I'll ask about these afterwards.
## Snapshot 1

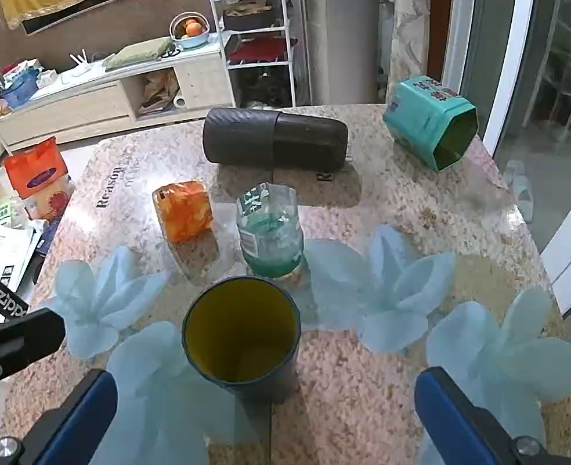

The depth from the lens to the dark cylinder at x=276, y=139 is 42.4 cm.
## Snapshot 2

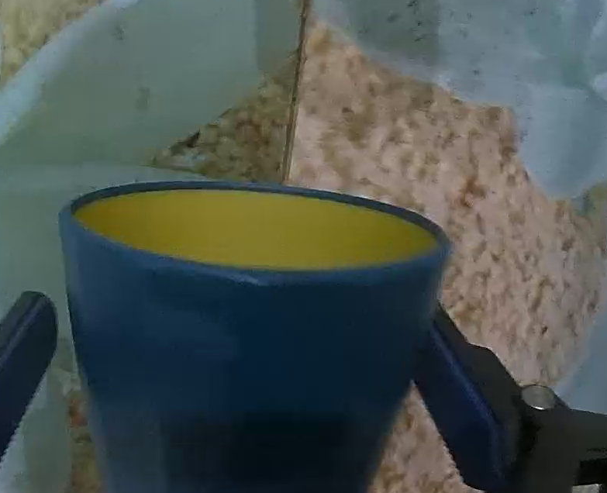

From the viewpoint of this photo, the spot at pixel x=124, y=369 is 6.9 cm away.
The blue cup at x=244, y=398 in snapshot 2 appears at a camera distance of 6.6 cm.
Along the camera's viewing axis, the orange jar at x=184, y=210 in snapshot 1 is 37.8 cm out.
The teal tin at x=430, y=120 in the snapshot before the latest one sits 39.9 cm from the camera.
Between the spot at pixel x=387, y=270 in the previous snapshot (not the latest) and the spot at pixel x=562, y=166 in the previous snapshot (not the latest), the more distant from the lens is the spot at pixel x=562, y=166 in the previous snapshot (not the latest).
